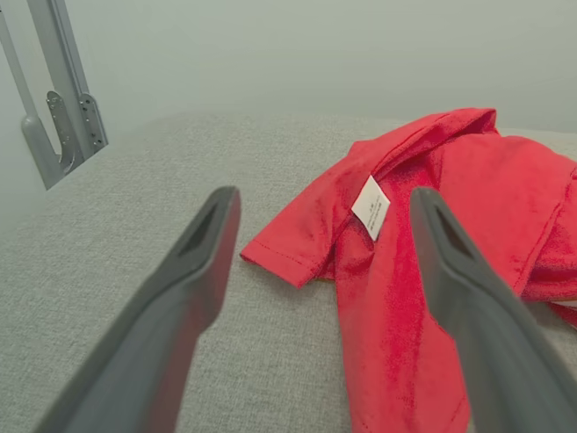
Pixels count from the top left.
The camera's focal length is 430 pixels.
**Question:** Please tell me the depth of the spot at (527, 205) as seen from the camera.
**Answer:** roughly 22.6 cm

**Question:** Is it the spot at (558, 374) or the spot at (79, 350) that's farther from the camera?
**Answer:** the spot at (79, 350)

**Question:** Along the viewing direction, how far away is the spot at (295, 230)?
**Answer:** roughly 27.4 cm

